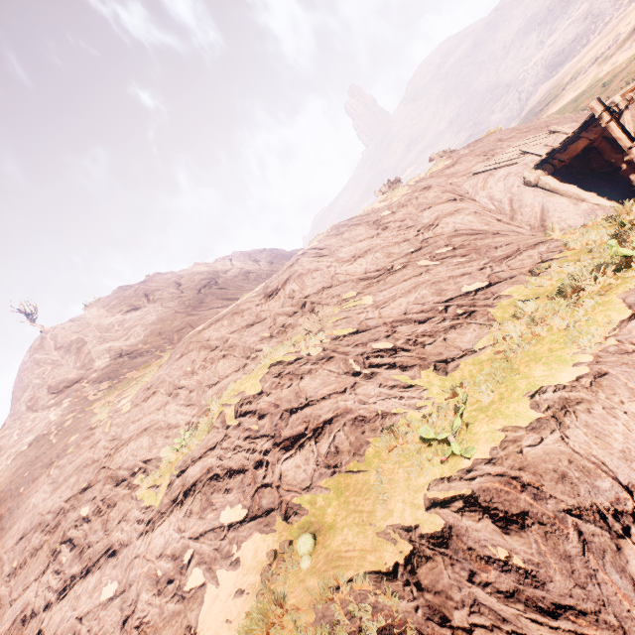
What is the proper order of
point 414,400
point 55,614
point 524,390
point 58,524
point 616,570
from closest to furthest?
point 616,570 < point 524,390 < point 414,400 < point 55,614 < point 58,524

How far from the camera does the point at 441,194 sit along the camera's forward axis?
11734 millimetres

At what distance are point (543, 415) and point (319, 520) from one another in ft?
10.3

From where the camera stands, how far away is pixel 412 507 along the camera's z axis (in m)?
3.61

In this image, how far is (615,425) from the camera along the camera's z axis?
3.26m

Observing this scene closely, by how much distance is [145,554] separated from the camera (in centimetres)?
587

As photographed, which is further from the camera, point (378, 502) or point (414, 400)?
point (414, 400)

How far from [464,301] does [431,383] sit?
246 centimetres

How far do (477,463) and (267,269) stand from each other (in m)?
39.8

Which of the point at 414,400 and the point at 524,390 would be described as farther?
the point at 414,400

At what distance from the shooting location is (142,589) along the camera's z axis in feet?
17.5

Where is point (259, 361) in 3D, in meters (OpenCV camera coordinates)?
(-1.77, 1.35, 9.70)

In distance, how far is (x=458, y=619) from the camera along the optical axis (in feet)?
9.07

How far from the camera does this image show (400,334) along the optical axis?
277 inches

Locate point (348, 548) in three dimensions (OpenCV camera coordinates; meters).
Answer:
(0.36, 2.64, 3.63)

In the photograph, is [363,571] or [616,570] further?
[363,571]

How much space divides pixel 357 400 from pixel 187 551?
12.5 feet

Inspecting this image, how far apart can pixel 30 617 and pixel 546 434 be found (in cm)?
1094

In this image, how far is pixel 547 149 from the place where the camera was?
456 inches

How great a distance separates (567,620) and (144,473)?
360 inches

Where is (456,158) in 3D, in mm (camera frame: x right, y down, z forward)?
(6672, -7621, 15195)

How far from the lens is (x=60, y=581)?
7.12 meters

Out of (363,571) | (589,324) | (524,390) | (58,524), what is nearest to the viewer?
(363,571)
